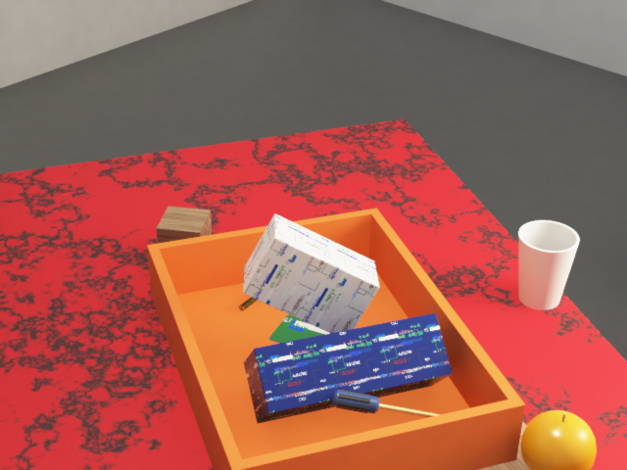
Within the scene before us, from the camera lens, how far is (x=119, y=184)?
61.50 inches

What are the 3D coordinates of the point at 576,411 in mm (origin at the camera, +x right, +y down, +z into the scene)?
(287, 193, 1154)

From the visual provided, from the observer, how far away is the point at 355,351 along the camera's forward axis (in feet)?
3.62

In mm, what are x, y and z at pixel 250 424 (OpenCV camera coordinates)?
(-67, 201, 1123)

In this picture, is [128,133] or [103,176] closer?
[103,176]

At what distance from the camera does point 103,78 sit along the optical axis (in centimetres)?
404.7

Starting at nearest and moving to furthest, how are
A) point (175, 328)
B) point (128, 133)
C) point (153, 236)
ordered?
1. point (175, 328)
2. point (153, 236)
3. point (128, 133)

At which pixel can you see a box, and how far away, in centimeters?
[346, 366], 109.6 centimeters

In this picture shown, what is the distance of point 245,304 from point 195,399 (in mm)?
205

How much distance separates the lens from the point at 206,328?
1264mm

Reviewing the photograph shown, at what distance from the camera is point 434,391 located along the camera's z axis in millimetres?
1174

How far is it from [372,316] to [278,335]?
0.12 meters

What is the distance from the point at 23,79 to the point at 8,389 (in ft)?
10.00

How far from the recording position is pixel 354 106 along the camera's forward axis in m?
3.88

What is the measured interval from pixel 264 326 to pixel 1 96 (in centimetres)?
291.3

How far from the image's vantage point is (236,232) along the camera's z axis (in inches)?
51.67

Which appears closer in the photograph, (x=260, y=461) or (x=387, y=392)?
(x=260, y=461)

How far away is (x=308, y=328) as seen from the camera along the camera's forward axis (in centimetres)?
126.6
